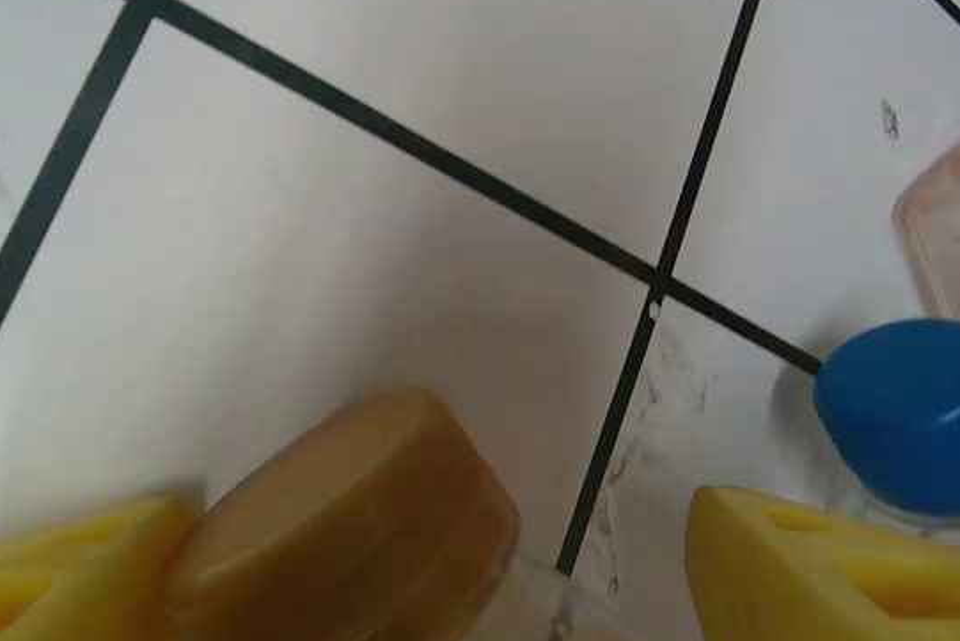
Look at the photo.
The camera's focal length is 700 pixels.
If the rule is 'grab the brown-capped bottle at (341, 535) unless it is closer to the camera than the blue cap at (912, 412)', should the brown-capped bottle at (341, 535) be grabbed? no
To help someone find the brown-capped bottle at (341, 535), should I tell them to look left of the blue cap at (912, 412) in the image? yes
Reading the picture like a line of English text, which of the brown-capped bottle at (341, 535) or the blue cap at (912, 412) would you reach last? the blue cap
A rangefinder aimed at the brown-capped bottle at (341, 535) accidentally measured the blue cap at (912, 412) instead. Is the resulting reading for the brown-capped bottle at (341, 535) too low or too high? too high
